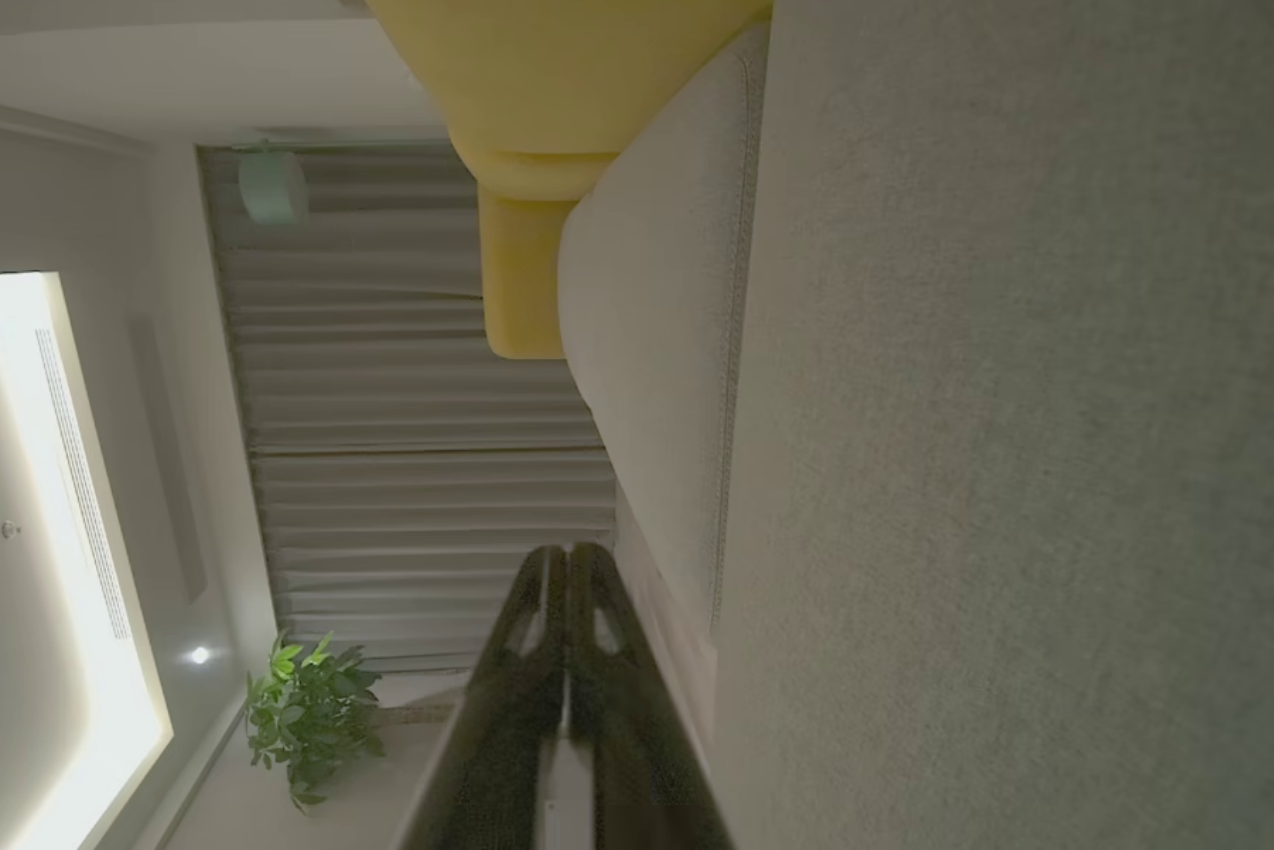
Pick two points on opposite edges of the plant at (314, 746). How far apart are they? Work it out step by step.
Real size ≈ 75.4 cm
Edge pixels: (309, 649), (317, 803)
Apparent size = √((317 − 309)² + (803 − 649)²) = 154 px
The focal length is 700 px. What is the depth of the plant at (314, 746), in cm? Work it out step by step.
Depth = focal length × real size ÷ apparent size = 700 × 75.4 ÷ 154 = 342.7 cm
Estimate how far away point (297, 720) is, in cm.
341.0
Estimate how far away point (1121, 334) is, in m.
0.138
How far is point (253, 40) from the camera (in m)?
1.700
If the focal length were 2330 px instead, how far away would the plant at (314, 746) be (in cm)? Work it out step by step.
Depth = focal length × real size ÷ apparent size = 2330 × 75.4 ÷ 154 = 1140.8 cm
